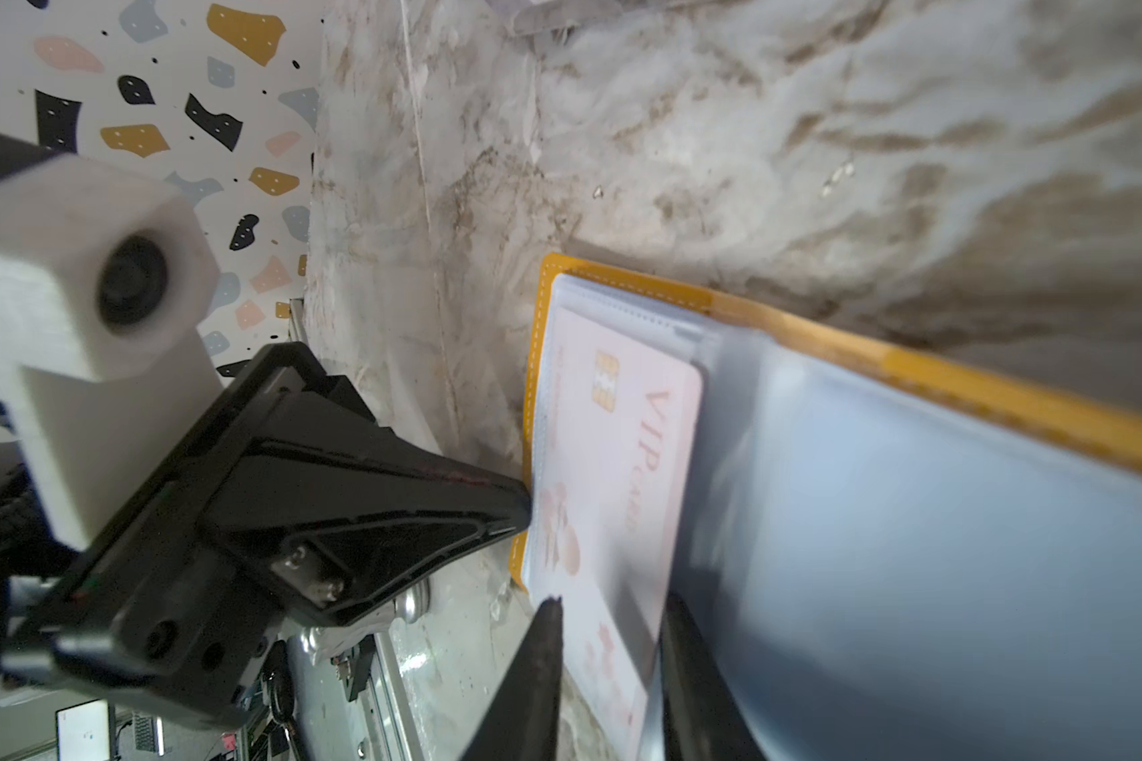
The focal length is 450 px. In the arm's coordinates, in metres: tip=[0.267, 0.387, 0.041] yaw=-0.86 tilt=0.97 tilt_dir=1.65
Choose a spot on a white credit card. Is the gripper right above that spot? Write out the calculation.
White credit card: at (622, 393)
Spot straight below the gripper: (629, 610)
Gap right in the picture ≈ 0.001 m
Gap up in the picture ≈ 0.045 m
Picture right, in the arm's axes = (cos(yaw), sin(yaw)) = (cos(-0.86), sin(-0.86)) = (0.652, -0.758)
Picture up, in the arm's axes = (-sin(yaw), cos(yaw)) = (0.758, 0.652)
Move = gap right × picture right + gap up × picture up = 0.001 × (0.652, -0.758) + 0.045 × (0.758, 0.652) = (0.035, 0.029) m
Target = tip + move = (0.267, 0.387) + (0.035, 0.029) = (0.302, 0.416) m
Length of the move = √(0.035² + 0.029²) = 0.045 m
Lined up (within 0.02 m)? 0.045 ≥ 0.02, so no
